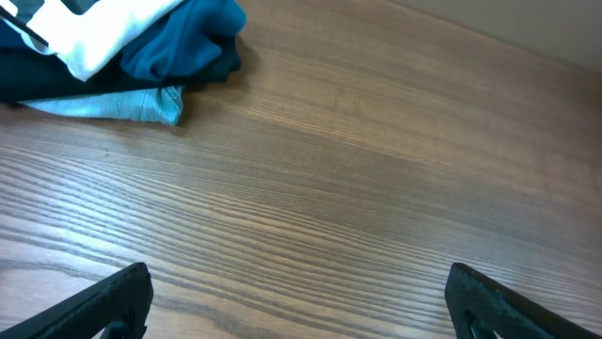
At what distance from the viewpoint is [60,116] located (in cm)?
34.6

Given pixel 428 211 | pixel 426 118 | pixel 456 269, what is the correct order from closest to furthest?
1. pixel 456 269
2. pixel 428 211
3. pixel 426 118

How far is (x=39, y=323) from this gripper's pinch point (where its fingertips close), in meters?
0.06

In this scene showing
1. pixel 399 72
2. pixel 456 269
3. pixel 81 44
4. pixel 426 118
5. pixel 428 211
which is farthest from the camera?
pixel 399 72

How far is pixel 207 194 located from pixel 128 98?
0.450 feet

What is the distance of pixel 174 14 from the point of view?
1.042ft

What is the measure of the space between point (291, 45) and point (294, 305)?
0.39 metres

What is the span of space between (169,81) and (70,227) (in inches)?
7.11

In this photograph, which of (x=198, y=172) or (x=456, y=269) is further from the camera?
(x=198, y=172)

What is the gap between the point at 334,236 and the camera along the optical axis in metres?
0.36

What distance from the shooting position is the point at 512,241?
0.42 m

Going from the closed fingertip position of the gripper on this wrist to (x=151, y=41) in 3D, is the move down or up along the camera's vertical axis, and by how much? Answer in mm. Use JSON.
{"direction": "up", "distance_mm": 164}

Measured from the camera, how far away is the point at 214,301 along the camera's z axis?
300mm

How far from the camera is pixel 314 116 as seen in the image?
1.440 feet

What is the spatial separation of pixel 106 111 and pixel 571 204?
678 mm

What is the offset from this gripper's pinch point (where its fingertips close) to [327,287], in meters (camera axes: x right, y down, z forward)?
(0.029, 0.095, 0.238)

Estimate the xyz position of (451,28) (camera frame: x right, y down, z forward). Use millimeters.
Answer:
(316, -297, 636)

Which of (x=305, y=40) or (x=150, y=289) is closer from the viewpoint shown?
(x=150, y=289)

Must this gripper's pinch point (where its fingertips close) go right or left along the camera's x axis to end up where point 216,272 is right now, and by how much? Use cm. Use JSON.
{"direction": "left", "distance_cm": 8.6}

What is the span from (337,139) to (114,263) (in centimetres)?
29.9

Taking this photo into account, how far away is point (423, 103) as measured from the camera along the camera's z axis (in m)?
0.51

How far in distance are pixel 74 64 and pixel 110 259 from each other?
187 mm

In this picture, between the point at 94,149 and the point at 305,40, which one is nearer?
the point at 94,149

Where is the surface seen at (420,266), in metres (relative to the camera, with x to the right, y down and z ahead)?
(0.145, 0.118, 0.371)

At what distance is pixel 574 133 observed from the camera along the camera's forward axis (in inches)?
22.71

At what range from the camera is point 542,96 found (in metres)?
0.61

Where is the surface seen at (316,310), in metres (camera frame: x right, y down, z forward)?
(0.016, 0.147, 0.320)
